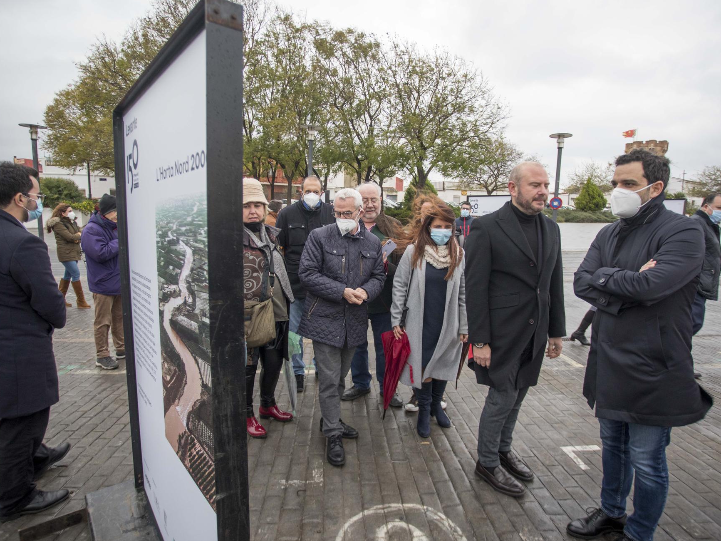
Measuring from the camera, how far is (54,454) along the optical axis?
10.2ft

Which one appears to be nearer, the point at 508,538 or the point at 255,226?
the point at 508,538

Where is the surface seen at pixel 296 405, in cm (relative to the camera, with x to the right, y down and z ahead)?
(-62, 132, 414)

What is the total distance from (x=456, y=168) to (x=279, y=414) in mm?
19694

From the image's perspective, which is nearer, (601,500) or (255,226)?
(601,500)

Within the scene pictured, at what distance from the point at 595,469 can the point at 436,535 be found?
1480mm

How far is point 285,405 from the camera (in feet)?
13.5

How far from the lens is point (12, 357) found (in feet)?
7.99

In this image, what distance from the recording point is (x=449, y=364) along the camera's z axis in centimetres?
344

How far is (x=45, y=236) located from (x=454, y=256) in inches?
1059

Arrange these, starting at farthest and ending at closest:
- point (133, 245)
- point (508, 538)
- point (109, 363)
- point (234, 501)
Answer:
point (109, 363) > point (508, 538) > point (133, 245) > point (234, 501)

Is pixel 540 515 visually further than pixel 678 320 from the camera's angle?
Yes

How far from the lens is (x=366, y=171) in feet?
76.0

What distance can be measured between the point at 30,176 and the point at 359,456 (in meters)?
2.95

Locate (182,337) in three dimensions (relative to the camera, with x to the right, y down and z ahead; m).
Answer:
(-0.61, 0.23, 1.44)

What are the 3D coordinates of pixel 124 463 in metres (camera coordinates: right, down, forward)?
(-1.76, 1.44, 3.15)

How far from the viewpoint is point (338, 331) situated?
10.6 ft

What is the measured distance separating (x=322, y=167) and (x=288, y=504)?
22723mm

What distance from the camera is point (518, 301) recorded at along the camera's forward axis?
2734mm

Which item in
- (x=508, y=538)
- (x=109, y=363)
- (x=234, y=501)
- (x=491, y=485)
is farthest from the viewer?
(x=109, y=363)

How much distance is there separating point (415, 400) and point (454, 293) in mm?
1313

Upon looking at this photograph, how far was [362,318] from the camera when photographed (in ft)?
11.1

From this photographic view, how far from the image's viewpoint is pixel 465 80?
21350 millimetres
